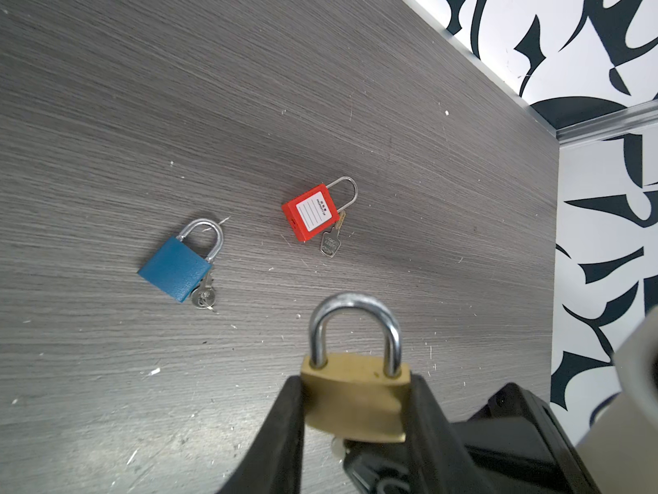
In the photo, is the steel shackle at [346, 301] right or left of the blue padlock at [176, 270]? right
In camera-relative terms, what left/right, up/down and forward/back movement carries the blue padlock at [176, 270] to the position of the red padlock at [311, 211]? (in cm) 9.6 right, 4.7 up, 5.7 forward
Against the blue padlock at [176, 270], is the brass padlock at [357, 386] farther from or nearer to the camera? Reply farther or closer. closer
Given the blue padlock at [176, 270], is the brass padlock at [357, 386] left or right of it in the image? right
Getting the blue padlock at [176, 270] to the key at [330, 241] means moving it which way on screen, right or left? right
